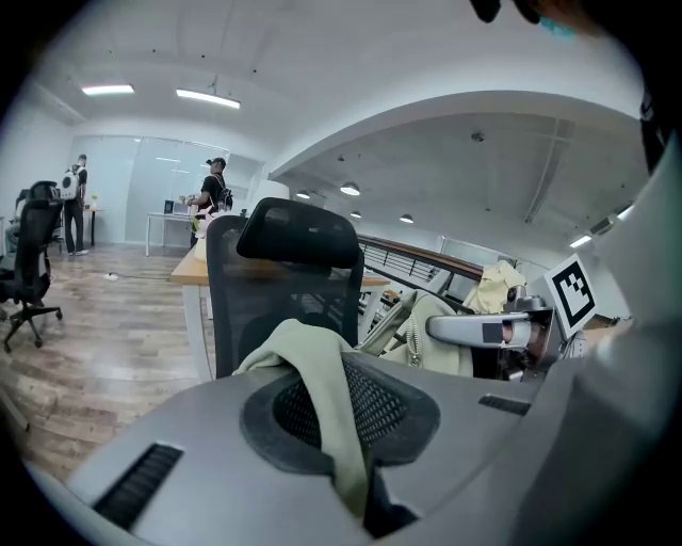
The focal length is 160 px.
From the camera's viewpoint, the farther of the point at 458,151 and the point at 195,346 is the point at 458,151.
The difference in camera distance, the point at 249,171 minus the point at 344,337, is 2.93 m.
The camera's distance to the point at 483,245 comes out to 5.26 m.
The point at 344,219 lies at roughly 0.49 m from the camera.
The point at 266,137 appears at a camera distance of 3.03 m.
Taking depth into account, the point at 483,245 and the point at 195,346 are 8.21 m apart.
